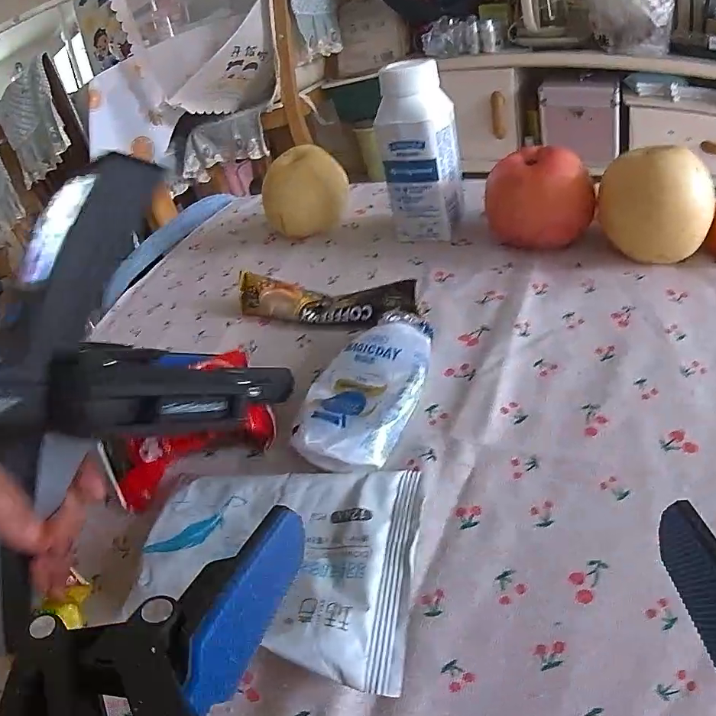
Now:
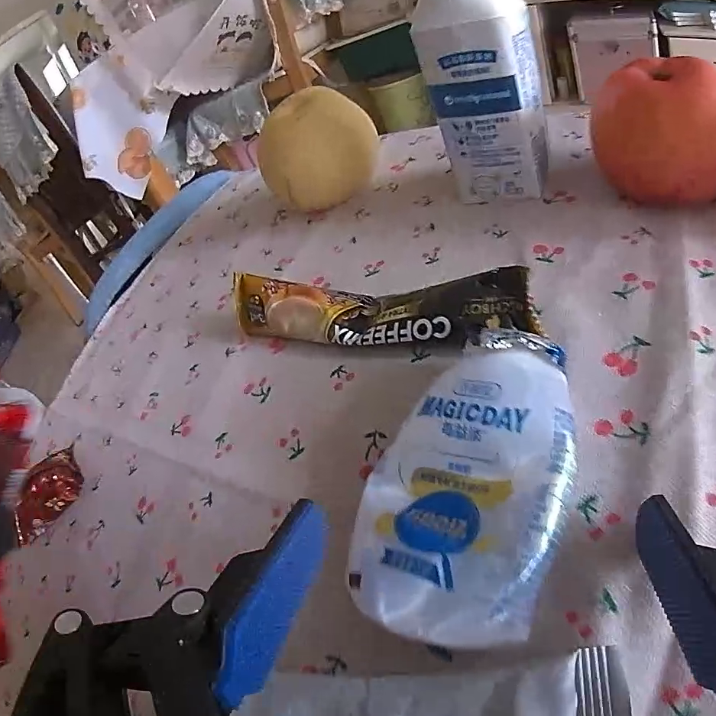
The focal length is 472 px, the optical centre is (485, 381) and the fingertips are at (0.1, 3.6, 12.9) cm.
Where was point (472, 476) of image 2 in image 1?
[367, 383]
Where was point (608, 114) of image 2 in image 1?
[492, 187]
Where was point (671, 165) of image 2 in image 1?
[527, 222]
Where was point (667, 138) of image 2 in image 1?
[525, 205]
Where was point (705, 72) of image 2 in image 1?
[559, 158]
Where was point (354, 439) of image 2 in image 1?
[306, 373]
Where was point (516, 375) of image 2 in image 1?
[398, 333]
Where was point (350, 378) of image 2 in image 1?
[309, 342]
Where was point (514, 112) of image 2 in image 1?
[435, 182]
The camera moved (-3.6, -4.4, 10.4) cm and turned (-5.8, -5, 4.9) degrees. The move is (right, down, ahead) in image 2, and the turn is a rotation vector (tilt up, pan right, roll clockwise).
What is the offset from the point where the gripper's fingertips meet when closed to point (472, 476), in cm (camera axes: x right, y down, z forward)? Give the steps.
In image 1: (367, 383)
Lens distortion: small
Corrected for the turn = (367, 383) rotated by (5.8, 5, -4.9) degrees = (408, 344)
Disparity in y = 344 − 476 = -132 px
Pixels from centre = 344 − 381 = -37 px
Depth = (focal length × move down − pixels from centre × move ahead) ÷ disparity = (472 × (-4.4) − (-37) × 10.4) ÷ (-132) = (-2076.8 − (-384.8)) ÷ (-132) = -1692 ÷ (-132) = 12.8 cm
Right of the camera = (x − centre x) × depth ÷ focal length = (472 − 485) × 12.8 ÷ 472 = -0.4 cm
Down from the camera = (y − centre y) × depth ÷ focal length = (476 − 381) × 12.8 ÷ 472 = 2.6 cm
From the fingertips = (right, down, depth) − fingertips = (-0.4, 2.6, 12.8) − (0.1, 3.6, 12.9) = (-0.5, -1.0, -0.1) cm
Would closing now pinch that exact spot? yes
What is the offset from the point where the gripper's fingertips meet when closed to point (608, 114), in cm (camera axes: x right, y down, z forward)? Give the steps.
In image 1: (492, 187)
Lens distortion: too large to triangulate
Depth by eye ≈ 17.8 cm
Right of the camera ≈ 5.4 cm
Down from the camera ≈ -11.7 cm
From the fingertips = (right, down, depth) − fingertips = (5.4, -11.7, 17.8) − (0.1, 3.6, 12.9) = (5.3, -15.3, 4.9) cm
Would closing now pinch that exact spot? no
